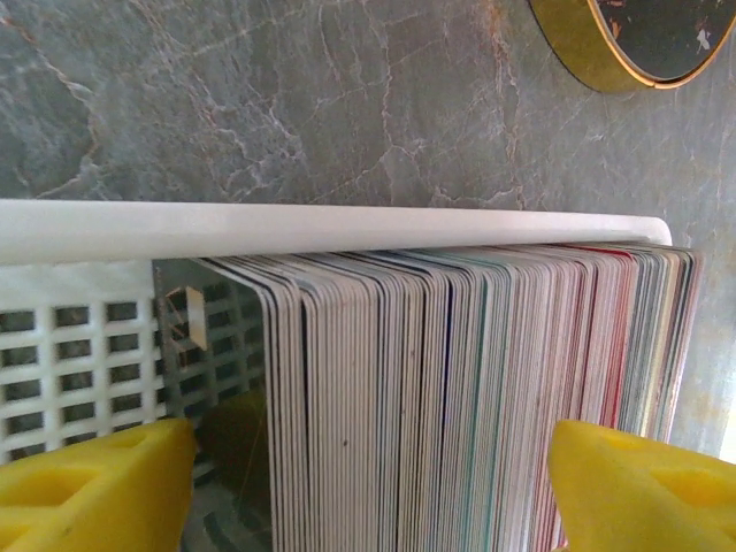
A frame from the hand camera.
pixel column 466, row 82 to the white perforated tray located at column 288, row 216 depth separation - 69 mm
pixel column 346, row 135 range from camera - 127 mm
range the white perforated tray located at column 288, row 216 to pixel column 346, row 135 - 57 mm
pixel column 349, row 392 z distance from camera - 74 mm
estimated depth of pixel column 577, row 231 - 131 mm
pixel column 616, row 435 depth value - 82 mm
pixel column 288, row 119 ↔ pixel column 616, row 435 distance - 103 mm
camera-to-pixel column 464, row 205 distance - 159 mm
